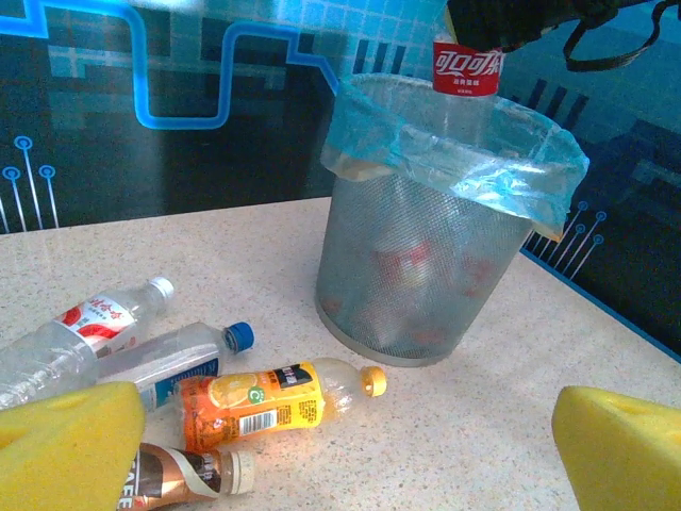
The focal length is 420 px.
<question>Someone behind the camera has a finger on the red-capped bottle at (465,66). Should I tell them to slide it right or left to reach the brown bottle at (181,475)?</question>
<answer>left</answer>
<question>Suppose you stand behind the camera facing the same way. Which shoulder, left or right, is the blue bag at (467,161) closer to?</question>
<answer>right</answer>
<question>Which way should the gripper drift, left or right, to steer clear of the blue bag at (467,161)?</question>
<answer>left</answer>
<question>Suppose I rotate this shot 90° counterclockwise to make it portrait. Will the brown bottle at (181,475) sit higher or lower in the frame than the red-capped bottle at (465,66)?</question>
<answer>lower</answer>
